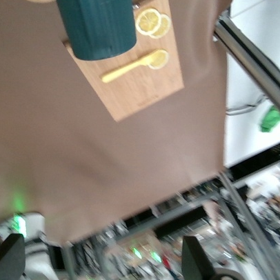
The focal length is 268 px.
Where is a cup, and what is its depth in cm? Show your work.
Location: (94, 15)
Endpoints: (63, 22), (132, 13)
Span in pixels = sqrt((132 - 63)**2 + (22 - 13)**2) = 70 px
Physical span ~ 6.9 cm
Depth = focal length * physical span / span in pixels = 268 * 6.9 / 70 = 26.4 cm
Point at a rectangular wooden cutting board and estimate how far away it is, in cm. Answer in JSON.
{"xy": [139, 84], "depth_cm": 74.5}
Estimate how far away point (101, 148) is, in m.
0.975
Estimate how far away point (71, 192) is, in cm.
118.0
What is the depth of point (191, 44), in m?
0.699
